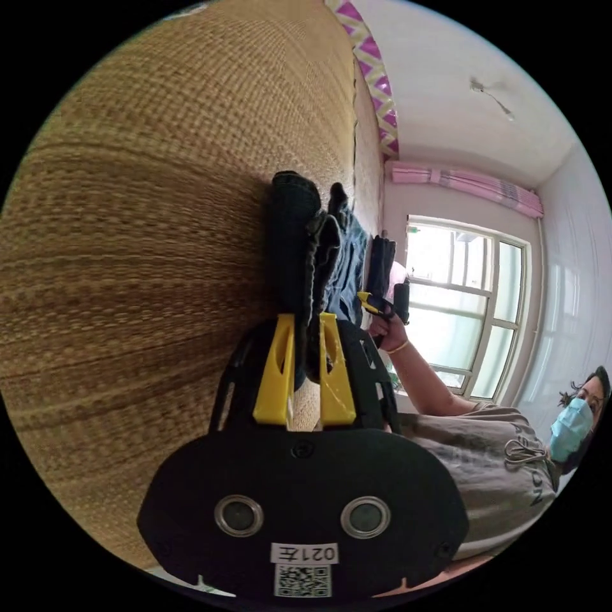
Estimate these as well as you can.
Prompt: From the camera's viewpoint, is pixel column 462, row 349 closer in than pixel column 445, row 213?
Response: no

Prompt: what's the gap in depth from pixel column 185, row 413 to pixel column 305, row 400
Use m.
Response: 0.27

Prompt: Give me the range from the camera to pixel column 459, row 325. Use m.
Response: 1.99

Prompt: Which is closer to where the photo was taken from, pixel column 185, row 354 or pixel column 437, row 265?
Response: pixel column 185, row 354

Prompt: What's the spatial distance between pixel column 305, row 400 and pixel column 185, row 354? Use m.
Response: 0.34

